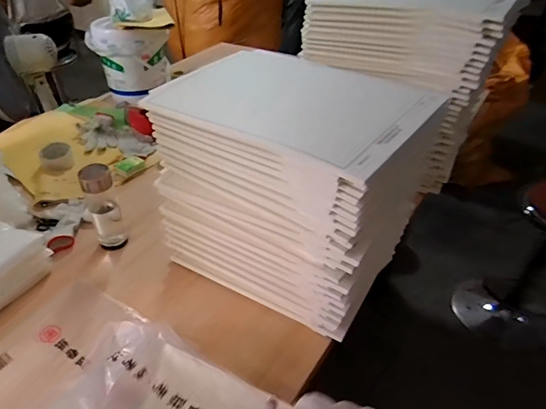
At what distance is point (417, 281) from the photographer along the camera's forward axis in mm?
1816

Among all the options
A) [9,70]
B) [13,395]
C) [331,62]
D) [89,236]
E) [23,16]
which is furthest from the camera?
[23,16]

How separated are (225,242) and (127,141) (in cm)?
65.2

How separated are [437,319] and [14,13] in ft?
8.05

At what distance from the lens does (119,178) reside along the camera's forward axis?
1.05 meters

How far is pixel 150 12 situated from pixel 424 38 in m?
0.91

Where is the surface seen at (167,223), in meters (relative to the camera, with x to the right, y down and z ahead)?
(-0.208, 0.039, 0.763)

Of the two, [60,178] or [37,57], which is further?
[37,57]

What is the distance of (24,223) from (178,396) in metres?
0.61

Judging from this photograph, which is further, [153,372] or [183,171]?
[183,171]

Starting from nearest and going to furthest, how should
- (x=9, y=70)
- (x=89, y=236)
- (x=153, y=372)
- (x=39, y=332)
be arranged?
(x=153, y=372)
(x=39, y=332)
(x=89, y=236)
(x=9, y=70)

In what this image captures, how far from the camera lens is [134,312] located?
71.1 cm

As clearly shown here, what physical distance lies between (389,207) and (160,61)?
3.348 feet

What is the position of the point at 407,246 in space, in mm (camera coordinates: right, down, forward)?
(608, 201, 1927)

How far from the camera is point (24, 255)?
71.6cm

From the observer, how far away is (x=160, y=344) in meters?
0.56

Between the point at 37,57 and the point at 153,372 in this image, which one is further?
the point at 37,57

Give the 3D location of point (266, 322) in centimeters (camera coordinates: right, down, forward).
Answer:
(-1.3, 21.4, 70.9)

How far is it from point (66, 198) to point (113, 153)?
200mm

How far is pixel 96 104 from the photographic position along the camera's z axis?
138.7cm

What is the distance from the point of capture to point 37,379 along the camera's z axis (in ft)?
1.98

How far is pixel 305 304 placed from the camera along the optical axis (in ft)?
2.20

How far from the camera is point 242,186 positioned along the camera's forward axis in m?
0.61
